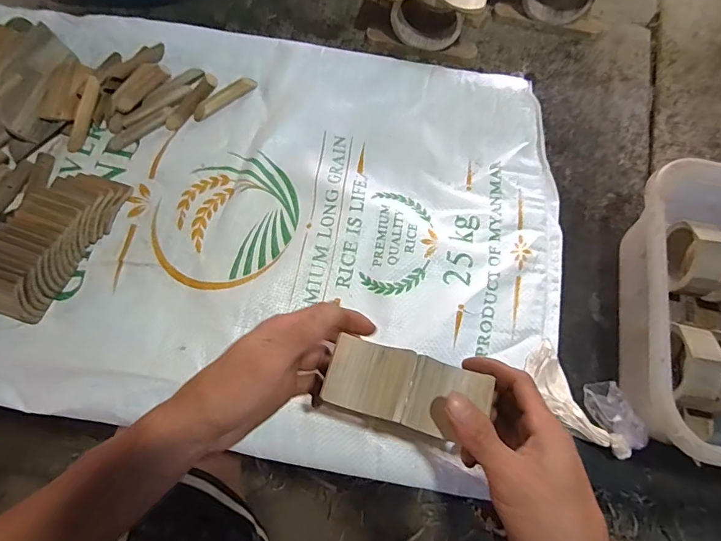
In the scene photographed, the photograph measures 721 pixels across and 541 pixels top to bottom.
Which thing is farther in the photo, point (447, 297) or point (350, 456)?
point (447, 297)

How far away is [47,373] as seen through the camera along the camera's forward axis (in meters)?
0.41

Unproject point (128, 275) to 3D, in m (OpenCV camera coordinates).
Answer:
(-0.223, 0.005, 0.432)

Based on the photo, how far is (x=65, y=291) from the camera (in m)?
0.43

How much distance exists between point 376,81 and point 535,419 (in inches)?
15.29

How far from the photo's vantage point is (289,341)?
29.3cm

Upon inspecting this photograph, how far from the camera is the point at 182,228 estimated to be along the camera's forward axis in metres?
0.45

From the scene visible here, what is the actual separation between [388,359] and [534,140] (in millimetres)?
298

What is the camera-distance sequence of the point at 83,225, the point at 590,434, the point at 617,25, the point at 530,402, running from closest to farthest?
the point at 530,402, the point at 590,434, the point at 83,225, the point at 617,25

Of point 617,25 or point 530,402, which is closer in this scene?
point 530,402

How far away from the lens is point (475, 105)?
49.1 centimetres

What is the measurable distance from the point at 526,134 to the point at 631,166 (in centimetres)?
12.6

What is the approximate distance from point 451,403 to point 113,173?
1.355ft

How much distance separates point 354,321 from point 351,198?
0.15 m

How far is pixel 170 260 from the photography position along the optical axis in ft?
1.45

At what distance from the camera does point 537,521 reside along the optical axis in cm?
25.8

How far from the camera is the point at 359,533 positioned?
0.88 m

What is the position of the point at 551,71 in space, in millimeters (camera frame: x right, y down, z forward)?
(228, -237, 539)

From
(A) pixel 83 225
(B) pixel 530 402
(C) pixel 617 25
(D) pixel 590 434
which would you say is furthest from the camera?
(C) pixel 617 25

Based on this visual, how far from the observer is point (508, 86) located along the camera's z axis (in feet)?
1.58

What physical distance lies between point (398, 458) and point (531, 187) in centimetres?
29.8

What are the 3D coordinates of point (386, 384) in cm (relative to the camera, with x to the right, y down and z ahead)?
(1.9, 8.2, 32.4)

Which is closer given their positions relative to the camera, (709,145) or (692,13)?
(709,145)
